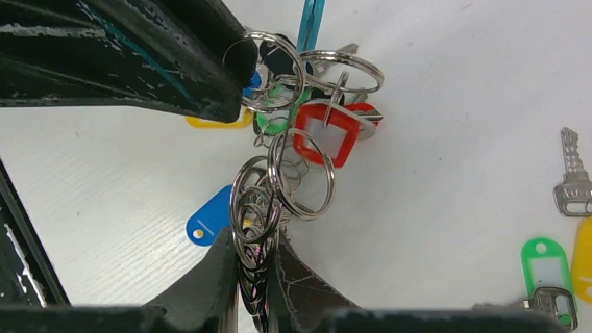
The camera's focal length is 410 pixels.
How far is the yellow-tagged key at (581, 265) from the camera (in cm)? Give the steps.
Real size ≈ 4.1 cm
Edges: (581, 223), (581, 298)
Size in pixels = 298 - 223 = 75 px
Depth = focal length * real size / size in pixels = 410 * 4.1 / 75 = 22.4 cm
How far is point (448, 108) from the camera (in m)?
0.252
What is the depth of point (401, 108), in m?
0.256
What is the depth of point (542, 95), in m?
0.245
